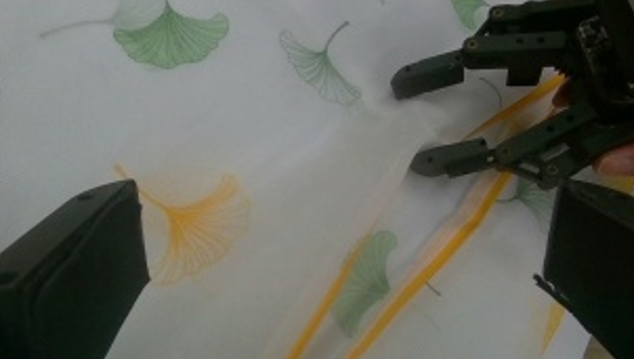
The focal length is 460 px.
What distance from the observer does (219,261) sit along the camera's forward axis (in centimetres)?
18.6

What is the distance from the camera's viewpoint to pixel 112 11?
8.10 inches

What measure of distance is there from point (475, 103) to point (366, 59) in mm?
79

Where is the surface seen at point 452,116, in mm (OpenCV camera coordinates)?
(81, -38, 277)

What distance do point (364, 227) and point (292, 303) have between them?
0.053m

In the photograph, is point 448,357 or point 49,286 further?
point 448,357

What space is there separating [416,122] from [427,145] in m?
0.015

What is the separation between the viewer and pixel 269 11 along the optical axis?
245 mm

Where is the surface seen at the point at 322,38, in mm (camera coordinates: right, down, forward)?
(3, -79, 255)

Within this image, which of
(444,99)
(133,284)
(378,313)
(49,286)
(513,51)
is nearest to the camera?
(49,286)

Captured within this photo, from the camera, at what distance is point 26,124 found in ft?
0.567

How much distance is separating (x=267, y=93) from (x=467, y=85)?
138 mm

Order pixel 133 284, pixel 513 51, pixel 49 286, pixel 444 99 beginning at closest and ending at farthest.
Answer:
pixel 49 286 < pixel 133 284 < pixel 513 51 < pixel 444 99

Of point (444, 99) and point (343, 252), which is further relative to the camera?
point (444, 99)

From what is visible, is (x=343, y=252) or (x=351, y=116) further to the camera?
(x=351, y=116)

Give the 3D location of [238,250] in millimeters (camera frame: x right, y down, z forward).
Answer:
(-33, 30, 191)

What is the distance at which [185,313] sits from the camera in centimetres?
17.4

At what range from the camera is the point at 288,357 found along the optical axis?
7.28 inches

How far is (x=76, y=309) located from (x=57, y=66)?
0.505 feet

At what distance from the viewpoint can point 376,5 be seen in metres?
0.284

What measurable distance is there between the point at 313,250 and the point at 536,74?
16.5cm

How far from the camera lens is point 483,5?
33.3 centimetres

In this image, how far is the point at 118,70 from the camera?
19.7 centimetres
